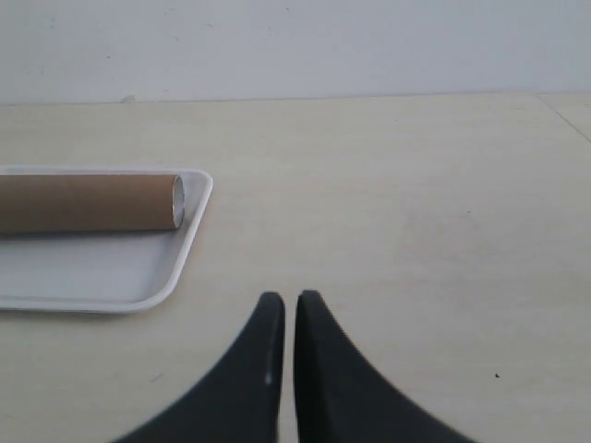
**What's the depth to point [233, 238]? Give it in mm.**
420 millimeters

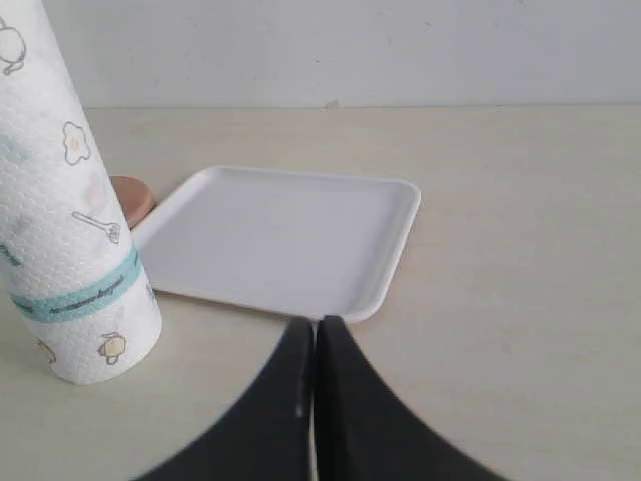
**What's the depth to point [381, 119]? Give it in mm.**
663 millimeters

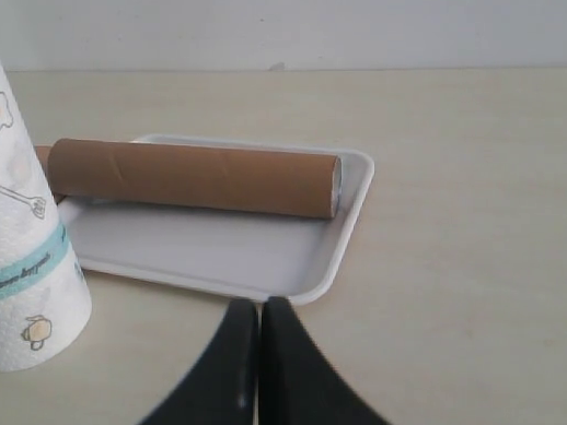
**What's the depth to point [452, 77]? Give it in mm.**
635 millimeters

